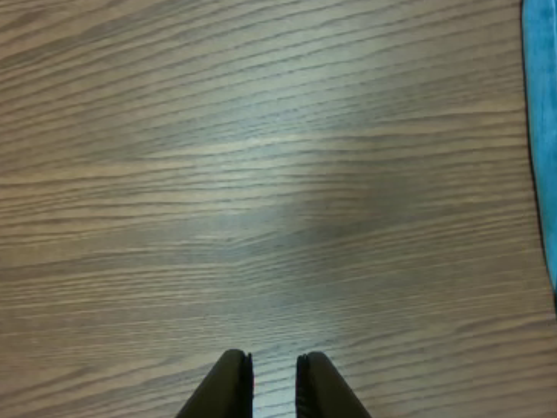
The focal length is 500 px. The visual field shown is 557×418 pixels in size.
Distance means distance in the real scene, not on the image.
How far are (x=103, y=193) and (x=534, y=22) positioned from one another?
0.34m

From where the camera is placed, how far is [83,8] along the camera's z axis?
364 millimetres

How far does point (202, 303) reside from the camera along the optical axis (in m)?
0.40

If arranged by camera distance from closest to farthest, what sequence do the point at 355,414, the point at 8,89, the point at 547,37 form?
the point at 355,414, the point at 547,37, the point at 8,89

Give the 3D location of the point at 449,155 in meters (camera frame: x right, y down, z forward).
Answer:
(0.126, -0.040, 0.367)

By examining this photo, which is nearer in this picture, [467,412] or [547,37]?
[547,37]

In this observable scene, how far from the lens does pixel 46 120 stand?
0.38 metres

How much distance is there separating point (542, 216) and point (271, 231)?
0.20 m

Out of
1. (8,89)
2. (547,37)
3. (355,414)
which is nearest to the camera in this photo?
(355,414)

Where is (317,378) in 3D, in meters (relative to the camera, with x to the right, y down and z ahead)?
(0.006, 0.027, 0.079)

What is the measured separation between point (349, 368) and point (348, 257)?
0.09 metres

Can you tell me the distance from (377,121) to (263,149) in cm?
8.6

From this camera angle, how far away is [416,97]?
0.36 meters

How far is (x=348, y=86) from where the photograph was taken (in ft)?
1.19

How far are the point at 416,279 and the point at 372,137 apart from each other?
0.375 ft

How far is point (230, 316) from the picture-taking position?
39.6 centimetres

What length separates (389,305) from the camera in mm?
387

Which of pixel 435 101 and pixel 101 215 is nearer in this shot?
pixel 435 101

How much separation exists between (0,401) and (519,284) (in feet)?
1.42

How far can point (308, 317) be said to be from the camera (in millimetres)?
392

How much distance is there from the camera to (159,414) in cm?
41.2

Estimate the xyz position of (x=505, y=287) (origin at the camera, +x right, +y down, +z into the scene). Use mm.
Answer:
(173, 59, 380)
